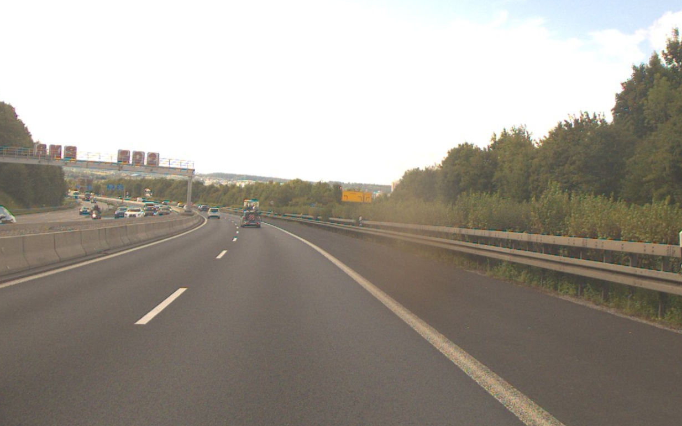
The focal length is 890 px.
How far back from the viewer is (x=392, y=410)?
23.3ft

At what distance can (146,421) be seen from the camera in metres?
6.56

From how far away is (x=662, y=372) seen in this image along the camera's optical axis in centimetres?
906

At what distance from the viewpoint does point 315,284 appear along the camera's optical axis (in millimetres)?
19519

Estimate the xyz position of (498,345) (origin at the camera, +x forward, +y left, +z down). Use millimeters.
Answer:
(10824, -1899, 1518)

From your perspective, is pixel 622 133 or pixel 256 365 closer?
pixel 256 365

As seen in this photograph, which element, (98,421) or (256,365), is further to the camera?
(256,365)

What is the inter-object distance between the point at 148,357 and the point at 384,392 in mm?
2894

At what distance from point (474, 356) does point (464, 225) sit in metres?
21.2

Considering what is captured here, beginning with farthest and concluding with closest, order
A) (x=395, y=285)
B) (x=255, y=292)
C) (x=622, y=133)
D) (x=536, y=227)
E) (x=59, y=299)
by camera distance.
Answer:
(x=622, y=133) > (x=536, y=227) > (x=395, y=285) > (x=255, y=292) > (x=59, y=299)

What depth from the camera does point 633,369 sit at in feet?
30.1

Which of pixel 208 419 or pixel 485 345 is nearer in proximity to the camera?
pixel 208 419

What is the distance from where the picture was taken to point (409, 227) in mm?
43217

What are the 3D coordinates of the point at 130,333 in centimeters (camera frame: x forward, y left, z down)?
(1133, 269, 147)

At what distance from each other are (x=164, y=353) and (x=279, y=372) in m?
1.71

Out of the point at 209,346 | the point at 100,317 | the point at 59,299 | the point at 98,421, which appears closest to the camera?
the point at 98,421

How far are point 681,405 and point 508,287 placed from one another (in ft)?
38.5

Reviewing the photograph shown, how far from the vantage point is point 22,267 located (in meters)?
22.4

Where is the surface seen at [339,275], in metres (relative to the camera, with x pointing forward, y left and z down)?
(22.23, 0.05, 1.48)

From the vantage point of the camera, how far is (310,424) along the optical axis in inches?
257

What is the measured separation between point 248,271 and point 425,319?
36.3 feet

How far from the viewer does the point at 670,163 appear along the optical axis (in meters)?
56.3

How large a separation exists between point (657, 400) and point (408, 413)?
2220 mm
